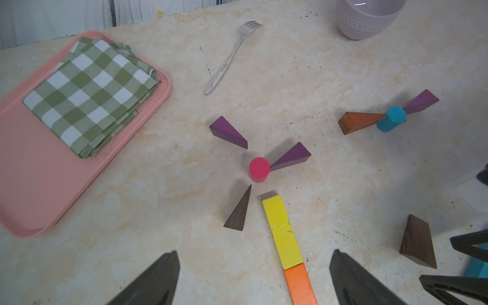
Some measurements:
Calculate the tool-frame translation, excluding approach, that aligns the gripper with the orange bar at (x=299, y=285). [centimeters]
Go 6.3 cm right and 14.3 cm down.
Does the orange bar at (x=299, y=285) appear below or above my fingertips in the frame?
In the frame, the orange bar at (x=299, y=285) is below the fingertips.
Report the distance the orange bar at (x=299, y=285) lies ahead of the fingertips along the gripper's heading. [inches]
It's 2.6 in.
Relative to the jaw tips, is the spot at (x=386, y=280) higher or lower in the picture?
The spot at (x=386, y=280) is lower in the picture.
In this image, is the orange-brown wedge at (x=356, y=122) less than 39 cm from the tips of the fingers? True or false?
True.
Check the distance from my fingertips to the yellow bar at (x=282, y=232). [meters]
It's 0.152 m.
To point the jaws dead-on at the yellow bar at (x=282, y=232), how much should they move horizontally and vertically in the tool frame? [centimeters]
Shift 4.5 cm right and 9.9 cm down.
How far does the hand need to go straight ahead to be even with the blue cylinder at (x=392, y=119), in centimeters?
Approximately 20.3 cm.
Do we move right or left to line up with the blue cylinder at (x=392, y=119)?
Hmm, right.
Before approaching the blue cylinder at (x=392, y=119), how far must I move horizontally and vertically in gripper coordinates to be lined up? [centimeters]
Shift 22.2 cm right and 2.4 cm up.
